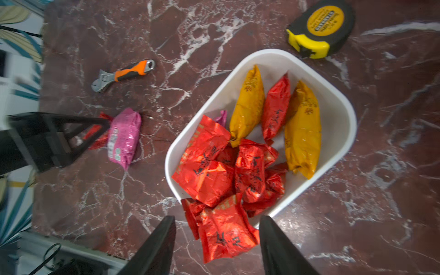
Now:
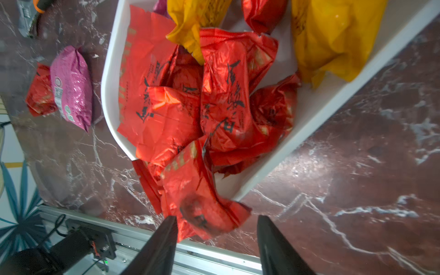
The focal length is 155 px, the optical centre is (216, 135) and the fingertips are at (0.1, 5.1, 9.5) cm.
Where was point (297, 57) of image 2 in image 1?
[286, 156]
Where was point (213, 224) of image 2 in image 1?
[243, 242]
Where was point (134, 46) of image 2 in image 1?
[201, 134]
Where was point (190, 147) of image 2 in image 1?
[232, 198]
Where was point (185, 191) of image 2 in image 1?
[229, 222]
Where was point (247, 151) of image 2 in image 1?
[260, 204]
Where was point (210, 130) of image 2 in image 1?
[243, 190]
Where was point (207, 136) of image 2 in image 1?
[242, 193]
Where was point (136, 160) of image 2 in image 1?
[183, 199]
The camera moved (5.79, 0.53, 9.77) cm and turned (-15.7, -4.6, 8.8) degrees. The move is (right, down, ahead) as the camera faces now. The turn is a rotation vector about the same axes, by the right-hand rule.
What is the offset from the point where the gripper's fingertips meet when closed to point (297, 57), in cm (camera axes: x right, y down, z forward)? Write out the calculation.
In image 1: (286, 156)
Lens distortion: small, but non-square pixels can throw off triangulation
Depth by eye ≈ 11.0 cm
Right of the camera ≈ 5.8 cm
Down from the camera ≈ -5.2 cm
From the fingertips = (right, down, depth) − fingertips = (5.8, -5.2, 11.0) − (0.1, 5.1, 9.5) = (5.7, -10.3, 1.5) cm
Is that point where the fingertips would close? no
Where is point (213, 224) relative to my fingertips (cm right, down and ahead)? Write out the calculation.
In image 1: (243, 242)
Lens distortion: small
Without the rotation = (243, 242) rotated by (15.7, 4.6, -8.8) degrees = (263, 184)
Disparity in x = 263 − 213 = 50 px
Pixels from centre = 263 − 216 = 47 px
Depth = (focal length × move right − pixels from centre × move ahead) / disparity = (155 × 5.79 − 47 × 9.77) / 50 = (897.45 − 459.19) / 50 = 438.26 / 50 = 8.8 cm
Right of the camera ≈ -0.2 cm
Down from the camera ≈ 4.7 cm
From the fingertips = (right, down, depth) − fingertips = (-0.2, 4.7, 8.8) − (0.1, 5.1, 9.5) = (-0.3, -0.4, -0.7) cm
Is that point where the fingertips would close? yes
